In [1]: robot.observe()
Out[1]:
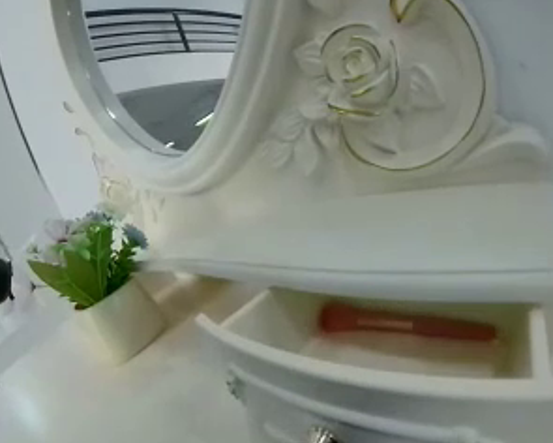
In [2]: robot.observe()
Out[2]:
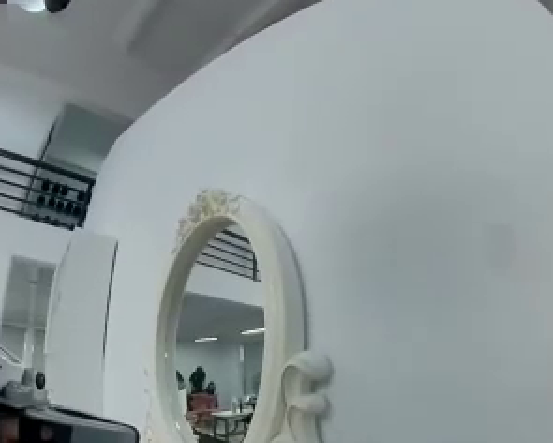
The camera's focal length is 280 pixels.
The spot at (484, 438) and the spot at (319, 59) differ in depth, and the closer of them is the spot at (484, 438).
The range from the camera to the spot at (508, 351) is 9 inches.
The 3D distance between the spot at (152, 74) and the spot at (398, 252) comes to 231 inches.
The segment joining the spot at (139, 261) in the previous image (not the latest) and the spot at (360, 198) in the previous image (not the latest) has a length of 10 inches.
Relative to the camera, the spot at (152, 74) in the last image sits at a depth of 197 inches.
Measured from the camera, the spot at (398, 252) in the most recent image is 15 inches away.
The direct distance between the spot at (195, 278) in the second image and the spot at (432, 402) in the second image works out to 26 inches.
